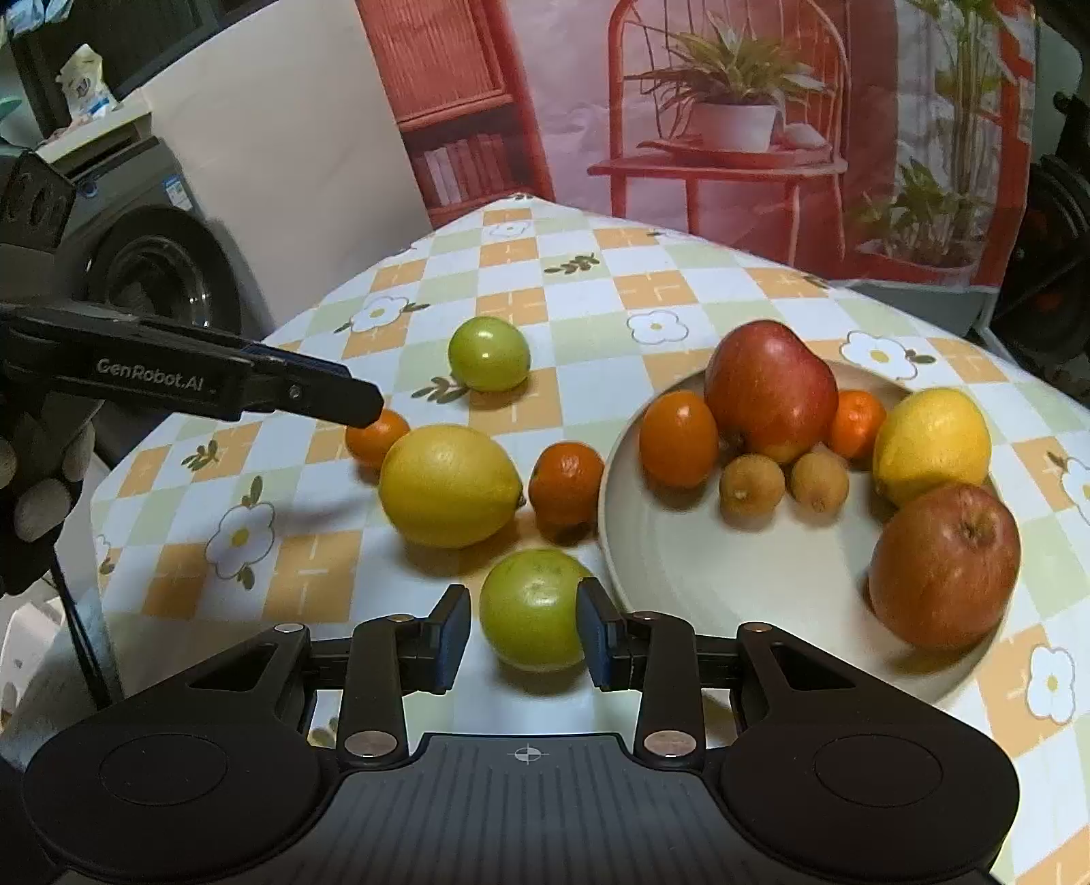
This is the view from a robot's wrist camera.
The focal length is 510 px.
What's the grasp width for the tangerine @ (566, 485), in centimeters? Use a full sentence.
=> In reality, the tangerine @ (566, 485) is 3.0 cm wide.
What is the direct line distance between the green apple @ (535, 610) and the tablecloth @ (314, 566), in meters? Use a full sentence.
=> In the real scene, the green apple @ (535, 610) and the tablecloth @ (314, 566) are separated by 0.151 m, point to point.
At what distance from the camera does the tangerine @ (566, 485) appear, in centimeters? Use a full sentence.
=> Measured from the camera, the tangerine @ (566, 485) is 21.4 cm away.
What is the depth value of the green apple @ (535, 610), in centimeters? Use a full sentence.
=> In this image, the depth of the green apple @ (535, 610) is roughly 15.0 cm.
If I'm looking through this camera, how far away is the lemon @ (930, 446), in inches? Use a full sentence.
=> From where the picture was taken, the lemon @ (930, 446) is about 6.3 in away.
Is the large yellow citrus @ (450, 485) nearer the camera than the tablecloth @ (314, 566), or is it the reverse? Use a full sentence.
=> Looking at the large yellow citrus @ (450, 485) and the tablecloth @ (314, 566), what sits nearer the lens is the large yellow citrus.
